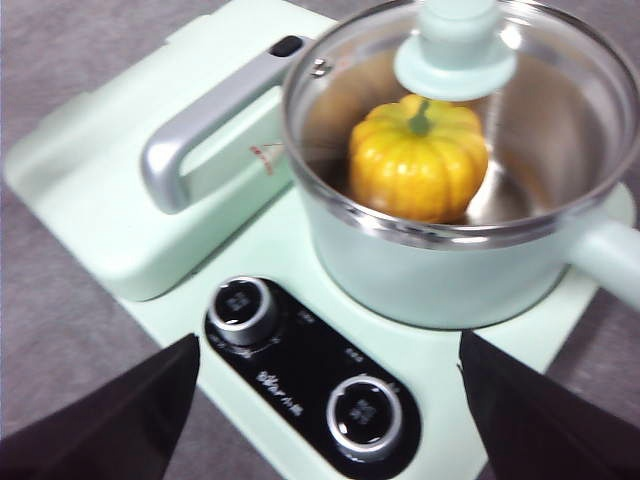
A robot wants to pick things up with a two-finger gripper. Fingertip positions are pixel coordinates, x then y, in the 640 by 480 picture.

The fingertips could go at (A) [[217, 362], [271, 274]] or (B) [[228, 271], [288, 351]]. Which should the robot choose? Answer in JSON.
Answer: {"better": "B", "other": "blocked"}

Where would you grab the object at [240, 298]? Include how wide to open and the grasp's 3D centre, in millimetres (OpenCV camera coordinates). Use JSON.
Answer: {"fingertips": [[251, 262], [262, 373]], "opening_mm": 68, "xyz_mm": [-40, 42, 250]}

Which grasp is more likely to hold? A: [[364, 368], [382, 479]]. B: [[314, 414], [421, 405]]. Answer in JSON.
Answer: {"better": "B", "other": "blocked"}

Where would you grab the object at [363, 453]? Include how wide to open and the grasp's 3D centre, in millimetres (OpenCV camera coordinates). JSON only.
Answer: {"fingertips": [[302, 378], [441, 472]], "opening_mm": 76, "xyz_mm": [18, 86, 212]}

